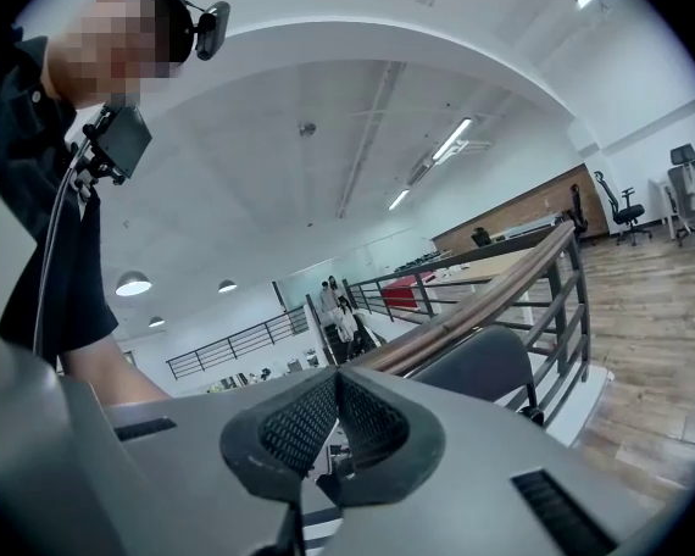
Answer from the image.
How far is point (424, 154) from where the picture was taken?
383 cm
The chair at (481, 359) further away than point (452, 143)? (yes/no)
No
